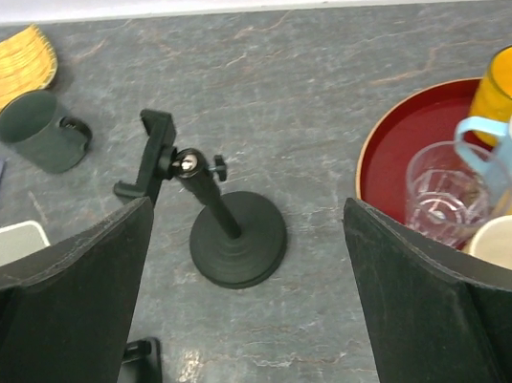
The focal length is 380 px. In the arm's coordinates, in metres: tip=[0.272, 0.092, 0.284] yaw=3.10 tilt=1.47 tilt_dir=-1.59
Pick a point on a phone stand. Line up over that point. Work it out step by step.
Phone stand: pixel (239, 232)
Where the gripper would land: (305, 325)
Offset right in the image: about -0.062 m
Offset up in the image: about 0.094 m
Image right, in the arm's axes = (cos(yaw), sin(yaw)) = (cos(3.10), sin(3.10)) = (-0.999, 0.042)
Image up, in the arm's axes = (-sin(yaw), cos(yaw)) = (-0.042, -0.999)
Move = offset right * image right + offset up * image up = -0.062 * (-0.999, 0.042) + 0.094 * (-0.042, -0.999) = (0.058, -0.097) m
Target = tip + move = (0.272, 0.092) + (0.058, -0.097) = (0.330, -0.005) m
Length of the move = sqrt(0.058^2 + (-0.097)^2) = 0.113 m
Lined up before moving (within 0.02 m)? 0.113 >= 0.02, so no
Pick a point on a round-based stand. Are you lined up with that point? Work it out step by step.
Round-based stand: pixel (239, 263)
Where the gripper would land: (305, 325)
Offset right in the image: about -0.063 m
Offset up in the image: about 0.061 m
Image right, in the arm's axes = (cos(yaw), sin(yaw)) = (cos(3.10), sin(3.10)) = (-0.999, 0.042)
Image up, in the arm's axes = (-sin(yaw), cos(yaw)) = (-0.042, -0.999)
Move = offset right * image right + offset up * image up = -0.063 * (-0.999, 0.042) + 0.061 * (-0.042, -0.999) = (0.060, -0.064) m
Target = tip + move = (0.272, 0.092) + (0.060, -0.064) = (0.332, 0.028) m
Length of the move = sqrt(0.060^2 + (-0.064)^2) = 0.088 m
Lined up (within 0.02 m)? 0.088 >= 0.02, so no
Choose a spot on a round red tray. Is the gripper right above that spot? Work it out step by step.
Round red tray: pixel (424, 119)
Where the gripper would land: (305, 325)
Offset right in the image: about 0.167 m
Offset up in the image: about 0.227 m
Image right, in the arm's axes = (cos(yaw), sin(yaw)) = (cos(3.10), sin(3.10)) = (-0.999, 0.042)
Image up, in the arm's axes = (-sin(yaw), cos(yaw)) = (-0.042, -0.999)
Move = offset right * image right + offset up * image up = 0.167 * (-0.999, 0.042) + 0.227 * (-0.042, -0.999) = (-0.176, -0.220) m
Target = tip + move = (0.272, 0.092) + (-0.176, -0.220) = (0.096, -0.128) m
Length of the move = sqrt((-0.176)^2 + (-0.220)^2) = 0.282 m
Lined up (within 0.02 m)? 0.282 >= 0.02, so no
